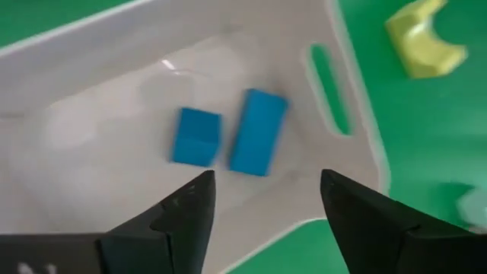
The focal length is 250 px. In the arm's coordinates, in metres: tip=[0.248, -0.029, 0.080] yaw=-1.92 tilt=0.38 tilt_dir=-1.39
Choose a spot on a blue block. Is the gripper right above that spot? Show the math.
Blue block: pixel (266, 106)
Spot straight below the gripper: (223, 148)
Gap right in the picture ≈ 0.028 m
Gap up in the picture ≈ 0.032 m
Picture right, in the arm's axes = (cos(yaw), sin(yaw)) = (cos(-1.92), sin(-1.92)) = (-0.342, -0.940)
Picture up, in the arm's axes = (-sin(yaw), cos(yaw)) = (0.940, -0.342)
Move = gap right × picture right + gap up × picture up = 0.028 × (-0.342, -0.940) + 0.032 × (0.940, -0.342) = (0.021, -0.037) m
Target = tip + move = (0.248, -0.029) + (0.021, -0.037) = (0.269, -0.066) m
Distance to move = √(0.021² + (-0.037)²) = 0.043 m
Lined up (within 0.02 m)? 0.043 ≥ 0.02, so no
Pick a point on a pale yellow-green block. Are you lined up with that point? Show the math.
Pale yellow-green block: pixel (431, 57)
Spot straight below the gripper: (223, 148)
Gap right in the picture ≈ 0.184 m
Gap up in the picture ≈ 0.073 m
Picture right, in the arm's axes = (cos(yaw), sin(yaw)) = (cos(-1.92), sin(-1.92)) = (-0.342, -0.940)
Picture up, in the arm's axes = (-sin(yaw), cos(yaw)) = (0.940, -0.342)
Move = gap right × picture right + gap up × picture up = 0.184 × (-0.342, -0.940) + 0.073 × (0.940, -0.342) = (0.006, -0.198) m
Target = tip + move = (0.248, -0.029) + (0.006, -0.198) = (0.254, -0.227) m
Distance to move = √(0.006² + (-0.198)²) = 0.198 m
Lined up (within 0.02 m)? 0.198 ≥ 0.02, so no
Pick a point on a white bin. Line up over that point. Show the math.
White bin: pixel (93, 94)
Spot straight below the gripper: (223, 148)
Gap right in the picture ≈ -0.083 m
Gap up in the picture ≈ 0.040 m
Picture right, in the arm's axes = (cos(yaw), sin(yaw)) = (cos(-1.92), sin(-1.92)) = (-0.342, -0.940)
Picture up, in the arm's axes = (-sin(yaw), cos(yaw)) = (0.940, -0.342)
Move = gap right × picture right + gap up × picture up = -0.083 × (-0.342, -0.940) + 0.040 × (0.940, -0.342) = (0.066, 0.064) m
Target = tip + move = (0.248, -0.029) + (0.066, 0.064) = (0.314, 0.035) m
Distance to move = √(0.066² + 0.064²) = 0.092 m
Already lined up (within 0.02 m)? 0.092 ≥ 0.02, so no
